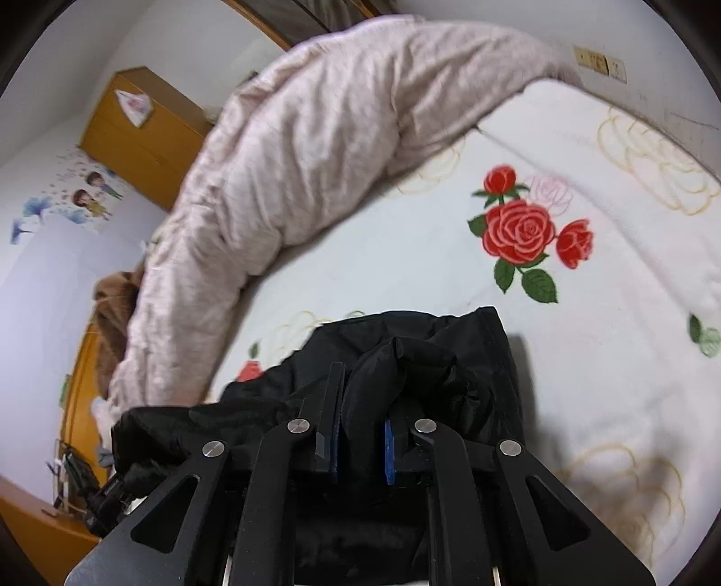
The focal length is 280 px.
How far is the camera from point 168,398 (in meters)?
0.526

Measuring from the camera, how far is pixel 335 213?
49.1cm

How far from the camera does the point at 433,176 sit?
15.66 inches

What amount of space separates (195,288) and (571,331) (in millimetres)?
632

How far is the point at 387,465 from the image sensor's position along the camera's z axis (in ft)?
0.221

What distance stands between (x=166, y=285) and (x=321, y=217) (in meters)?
0.381

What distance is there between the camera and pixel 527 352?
0.220 metres

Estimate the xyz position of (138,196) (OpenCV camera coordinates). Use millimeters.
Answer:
(-2009, -971, 1796)

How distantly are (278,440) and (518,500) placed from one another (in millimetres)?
65

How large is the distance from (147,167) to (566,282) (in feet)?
8.977

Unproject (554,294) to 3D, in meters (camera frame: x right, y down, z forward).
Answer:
(0.188, -0.009, 0.220)

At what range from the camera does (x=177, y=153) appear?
5.490ft

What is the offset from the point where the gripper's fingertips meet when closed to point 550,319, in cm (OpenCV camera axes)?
(17.8, -2.1, 8.6)

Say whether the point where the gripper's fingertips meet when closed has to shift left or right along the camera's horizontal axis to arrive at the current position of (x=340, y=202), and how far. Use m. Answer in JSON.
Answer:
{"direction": "left", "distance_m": 0.033}

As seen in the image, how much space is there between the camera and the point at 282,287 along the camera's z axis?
550mm

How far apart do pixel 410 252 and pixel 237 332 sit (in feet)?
1.458

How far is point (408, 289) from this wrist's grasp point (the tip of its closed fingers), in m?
0.233

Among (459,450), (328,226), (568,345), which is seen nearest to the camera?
(459,450)

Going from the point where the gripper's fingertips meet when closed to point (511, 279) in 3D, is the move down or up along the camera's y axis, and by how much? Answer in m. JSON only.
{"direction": "up", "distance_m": 0.061}

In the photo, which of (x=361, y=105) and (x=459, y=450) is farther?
(x=361, y=105)

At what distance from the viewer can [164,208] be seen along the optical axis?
2.018 m

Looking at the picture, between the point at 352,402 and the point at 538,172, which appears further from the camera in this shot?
the point at 538,172

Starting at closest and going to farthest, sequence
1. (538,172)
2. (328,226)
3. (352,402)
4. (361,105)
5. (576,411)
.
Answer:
(352,402) → (576,411) → (538,172) → (361,105) → (328,226)

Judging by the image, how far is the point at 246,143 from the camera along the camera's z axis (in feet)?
1.431

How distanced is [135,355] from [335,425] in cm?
70.2

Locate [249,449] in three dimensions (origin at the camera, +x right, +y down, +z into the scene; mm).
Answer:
(-33, 44, 71)

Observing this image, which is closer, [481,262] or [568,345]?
[568,345]
